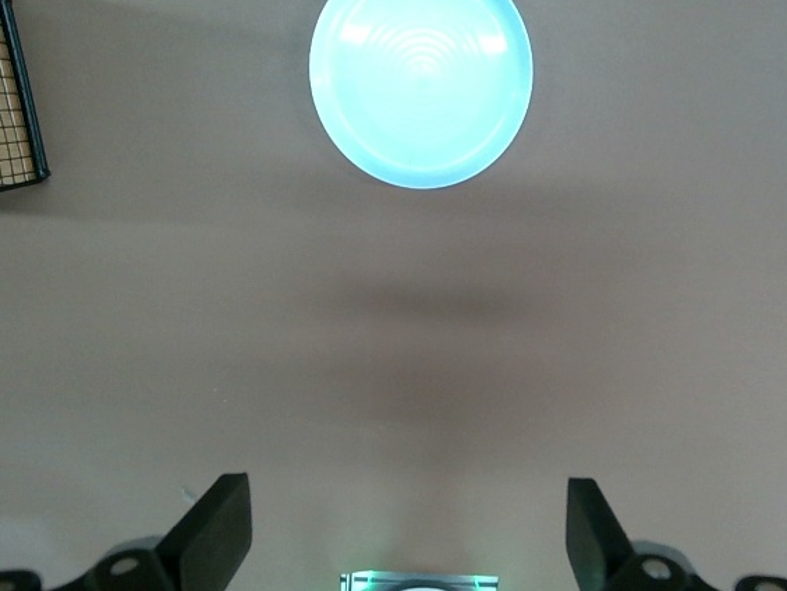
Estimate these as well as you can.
the plate near (422, 55) ahead of fingertips along the tool axis - 32.2cm
the plate near (422, 55) offset above or below gripper aim (wrist camera) - 22.8cm up
